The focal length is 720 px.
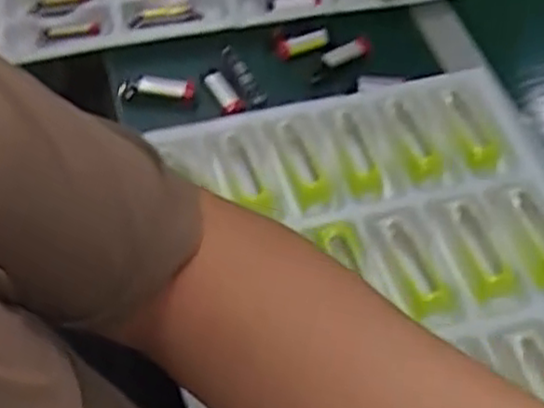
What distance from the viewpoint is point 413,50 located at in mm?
696

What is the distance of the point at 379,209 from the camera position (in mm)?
578

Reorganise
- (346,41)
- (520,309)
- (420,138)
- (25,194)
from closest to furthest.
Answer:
(25,194) < (520,309) < (420,138) < (346,41)

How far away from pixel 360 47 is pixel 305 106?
0.099 meters

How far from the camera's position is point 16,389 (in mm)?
242

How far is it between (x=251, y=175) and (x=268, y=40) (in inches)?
6.59

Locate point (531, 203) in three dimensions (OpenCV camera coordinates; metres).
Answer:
(0.201, 0.000, 0.573)

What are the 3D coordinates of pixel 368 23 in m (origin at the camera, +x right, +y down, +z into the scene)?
(0.094, -0.177, 0.717)

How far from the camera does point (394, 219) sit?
562 mm

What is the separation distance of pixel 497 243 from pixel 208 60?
31.2 centimetres

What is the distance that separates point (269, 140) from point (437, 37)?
25.0 cm

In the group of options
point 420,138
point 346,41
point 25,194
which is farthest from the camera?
point 346,41

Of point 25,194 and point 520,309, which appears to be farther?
point 520,309

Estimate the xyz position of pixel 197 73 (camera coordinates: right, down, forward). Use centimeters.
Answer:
(-7.0, -12.4, 68.5)

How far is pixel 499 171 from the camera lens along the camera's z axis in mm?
584

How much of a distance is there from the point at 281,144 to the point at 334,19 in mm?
186

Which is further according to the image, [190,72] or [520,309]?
[190,72]

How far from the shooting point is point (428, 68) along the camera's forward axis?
682 millimetres

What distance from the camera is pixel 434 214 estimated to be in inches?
22.57

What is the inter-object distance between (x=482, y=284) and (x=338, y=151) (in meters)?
0.158

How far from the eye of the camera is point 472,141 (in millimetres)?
625

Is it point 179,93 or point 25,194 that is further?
point 179,93

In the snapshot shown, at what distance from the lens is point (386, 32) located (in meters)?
0.685
